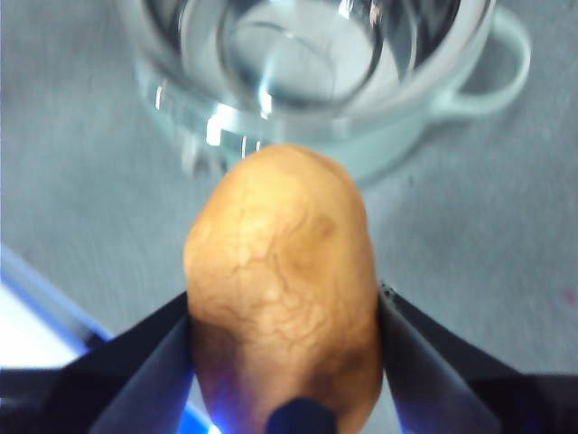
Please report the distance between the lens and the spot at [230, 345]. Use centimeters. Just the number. 9.5
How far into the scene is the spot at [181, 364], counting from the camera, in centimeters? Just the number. 10.1
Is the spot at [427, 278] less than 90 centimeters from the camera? Yes
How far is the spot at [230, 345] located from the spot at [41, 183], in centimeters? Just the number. 34.1
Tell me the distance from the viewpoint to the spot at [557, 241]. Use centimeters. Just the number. 35.1
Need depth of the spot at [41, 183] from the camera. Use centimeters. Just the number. 35.9
